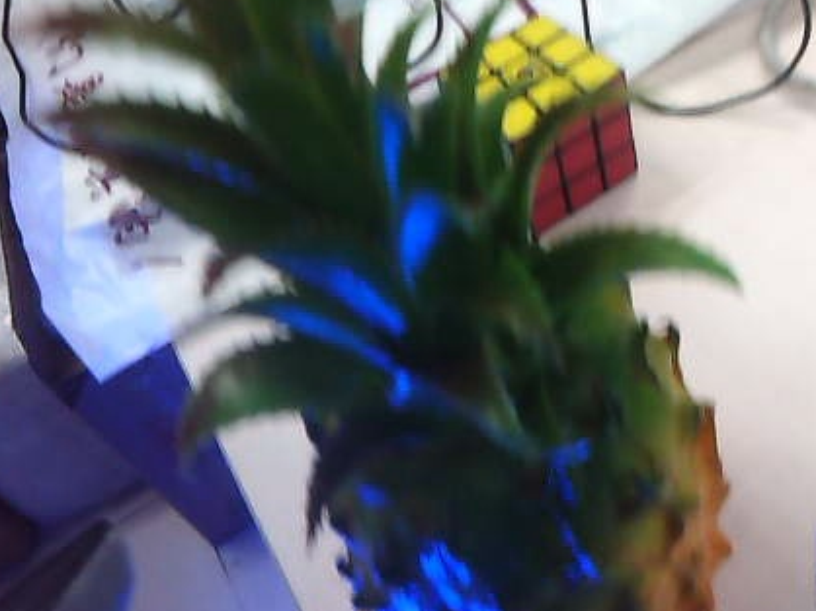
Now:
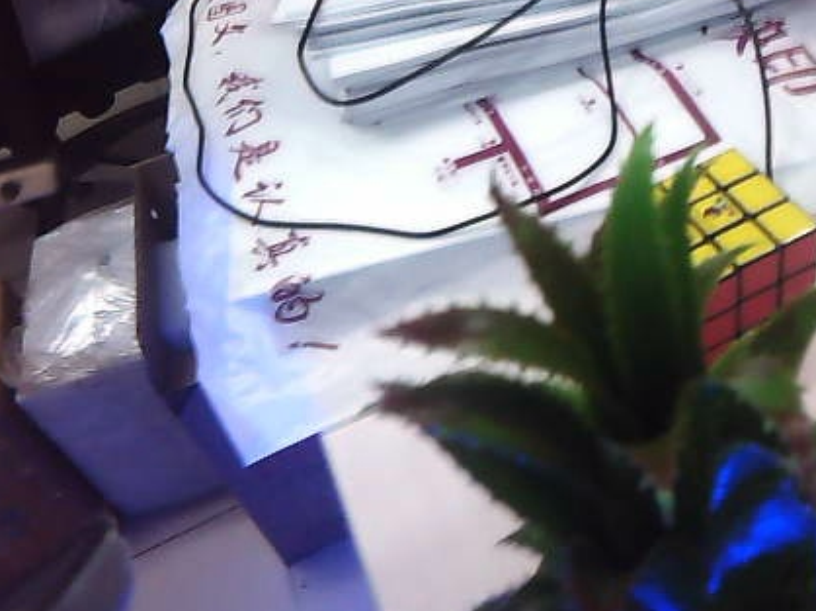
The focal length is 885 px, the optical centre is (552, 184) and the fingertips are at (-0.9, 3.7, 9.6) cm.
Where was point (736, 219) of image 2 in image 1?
[547, 76]
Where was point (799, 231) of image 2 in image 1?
[603, 78]
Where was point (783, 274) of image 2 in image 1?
[597, 123]
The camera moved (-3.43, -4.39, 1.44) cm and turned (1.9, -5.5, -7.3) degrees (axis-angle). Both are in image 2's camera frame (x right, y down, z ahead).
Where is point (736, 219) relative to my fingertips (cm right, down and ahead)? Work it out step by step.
Same point in image 1: (547, 76)
Lens distortion: small
Corrected for the turn = (547, 76) rotated by (-1.9, 5.5, 7.3) degrees = (644, 111)
Parallax in y = 111 - 219 = -108 px
Pixels from centre = 111 - 184 = -73 px
Depth = (focal length · move down - pixels from centre · move ahead) / parallax = (885 · (-4.39) - (-73) · 1.44) / (-108) = (-3885.15 - (-105.12)) / (-108) = -3780.03 / (-108) = 35.0 cm
Right of the camera = (x - centre x) · depth / focal length = (736 - 552) · 35.0 / 885 = 7.3 cm
Down from the camera = (y - centre y) · depth / focal length = (219 - 184) · 35.0 / 885 = 1.4 cm
Offset = (right, down, depth) - fingertips = (7.3, 1.4, 35.0) - (-0.9, 3.7, 9.6) = (8.2, -2.3, 25.4) cm
Would closing now pinch that exact spot? no
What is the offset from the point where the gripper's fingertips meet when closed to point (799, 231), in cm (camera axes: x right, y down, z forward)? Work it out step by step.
Same point in image 1: (603, 78)
Lens distortion: small
Corrected for the turn = (603, 78) rotated by (-1.9, 5.5, 7.3) degrees = (700, 119)
Parallax in y = 119 - 231 = -112 px
Pixels from centre = 119 - 184 = -65 px
Depth = (focal length · move down - pixels from centre · move ahead) / parallax = (885 · (-4.39) - (-65) · 1.44) / (-112) = (-3885.15 - (-93.6)) / (-112) = -3791.55 / (-112) = 33.9 cm
Right of the camera = (x - centre x) · depth / focal length = (799 - 552) · 33.9 / 885 = 9.5 cm
Down from the camera = (y - centre y) · depth / focal length = (231 - 184) · 33.9 / 885 = 1.8 cm
Offset = (right, down, depth) - fingertips = (9.5, 1.8, 33.9) - (-0.9, 3.7, 9.6) = (10.4, -1.9, 24.3) cm
Would closing now pinch that exact spot? no
